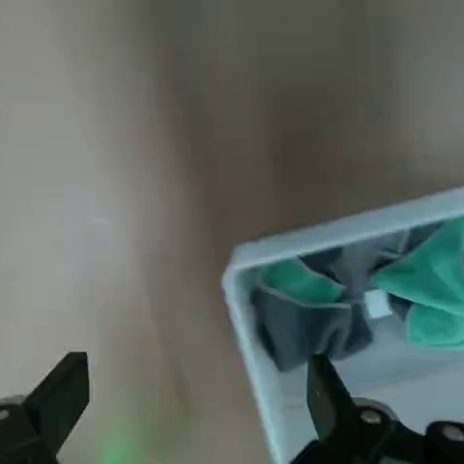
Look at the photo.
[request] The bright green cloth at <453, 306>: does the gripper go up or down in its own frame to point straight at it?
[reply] down
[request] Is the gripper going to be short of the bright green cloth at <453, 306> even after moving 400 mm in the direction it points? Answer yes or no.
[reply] no
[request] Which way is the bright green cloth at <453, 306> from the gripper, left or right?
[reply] right
